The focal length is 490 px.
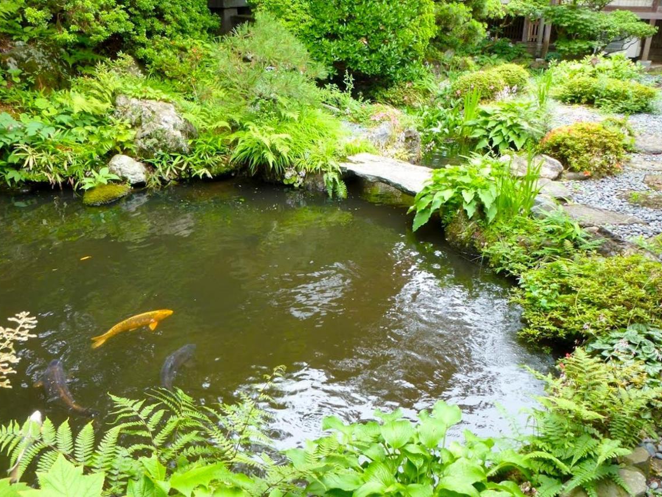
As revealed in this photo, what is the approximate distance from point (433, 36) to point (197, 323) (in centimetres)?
1170

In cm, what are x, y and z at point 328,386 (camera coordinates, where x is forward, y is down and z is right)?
(433, 123, -3)

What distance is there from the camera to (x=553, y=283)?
5.14 meters

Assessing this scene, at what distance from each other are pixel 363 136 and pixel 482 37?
8939mm

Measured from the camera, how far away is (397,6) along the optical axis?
1172 centimetres

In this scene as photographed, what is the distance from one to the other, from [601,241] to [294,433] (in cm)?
417

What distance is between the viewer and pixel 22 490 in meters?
1.79

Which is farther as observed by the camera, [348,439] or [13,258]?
[13,258]

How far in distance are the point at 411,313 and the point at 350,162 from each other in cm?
429

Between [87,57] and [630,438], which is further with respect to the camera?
[87,57]

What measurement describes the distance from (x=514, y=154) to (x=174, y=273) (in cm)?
608

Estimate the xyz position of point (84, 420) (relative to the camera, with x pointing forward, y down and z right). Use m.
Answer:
(3.88, 1.38, -1.97)

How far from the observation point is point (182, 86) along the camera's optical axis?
34.4 ft

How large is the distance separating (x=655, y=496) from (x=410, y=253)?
4212 millimetres

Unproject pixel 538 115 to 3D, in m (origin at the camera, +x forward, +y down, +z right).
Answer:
(10.16, -2.77, 4.31)

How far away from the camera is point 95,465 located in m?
2.35

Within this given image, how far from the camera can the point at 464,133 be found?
36.1ft

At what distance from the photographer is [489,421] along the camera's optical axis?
396 centimetres

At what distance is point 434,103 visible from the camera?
13.1 m

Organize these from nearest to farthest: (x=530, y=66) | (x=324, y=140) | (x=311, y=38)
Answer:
(x=324, y=140) < (x=311, y=38) < (x=530, y=66)

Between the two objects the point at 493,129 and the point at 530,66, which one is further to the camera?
the point at 530,66

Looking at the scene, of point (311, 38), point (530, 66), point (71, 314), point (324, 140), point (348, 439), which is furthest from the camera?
point (530, 66)

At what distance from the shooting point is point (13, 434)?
2477 millimetres
